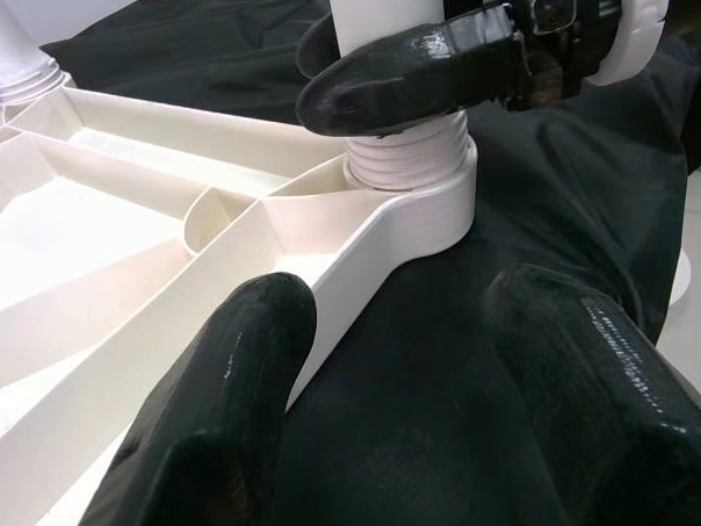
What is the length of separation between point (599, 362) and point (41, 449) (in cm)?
15.0

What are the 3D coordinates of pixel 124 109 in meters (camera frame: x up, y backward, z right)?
(0.098, -0.304, -0.145)

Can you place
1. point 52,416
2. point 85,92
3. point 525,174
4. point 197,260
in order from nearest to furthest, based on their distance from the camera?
point 52,416 → point 197,260 → point 525,174 → point 85,92

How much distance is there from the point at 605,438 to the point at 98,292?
18.2 cm

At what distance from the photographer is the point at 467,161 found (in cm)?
18.4

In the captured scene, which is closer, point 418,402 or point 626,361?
point 626,361

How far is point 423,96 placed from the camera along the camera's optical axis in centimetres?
14.0

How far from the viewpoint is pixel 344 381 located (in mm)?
171

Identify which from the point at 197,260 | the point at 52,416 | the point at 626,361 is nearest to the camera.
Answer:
the point at 626,361

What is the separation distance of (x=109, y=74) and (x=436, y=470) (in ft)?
1.340

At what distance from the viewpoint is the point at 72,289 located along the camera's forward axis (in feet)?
0.601

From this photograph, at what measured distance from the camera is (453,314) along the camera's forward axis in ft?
0.601

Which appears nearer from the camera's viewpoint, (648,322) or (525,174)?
(648,322)

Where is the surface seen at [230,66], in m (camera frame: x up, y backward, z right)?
(0.153, -0.369, -0.093)

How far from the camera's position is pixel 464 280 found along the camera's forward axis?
19.4 centimetres

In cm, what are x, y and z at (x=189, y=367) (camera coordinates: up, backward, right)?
(-1.5, -6.7, -2.3)

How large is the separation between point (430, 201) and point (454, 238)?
2.8 cm

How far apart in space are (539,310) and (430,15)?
0.352ft

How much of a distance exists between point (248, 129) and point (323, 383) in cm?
14.7

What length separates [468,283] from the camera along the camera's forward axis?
192mm

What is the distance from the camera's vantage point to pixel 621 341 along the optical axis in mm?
64

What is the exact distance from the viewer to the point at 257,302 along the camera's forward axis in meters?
0.082
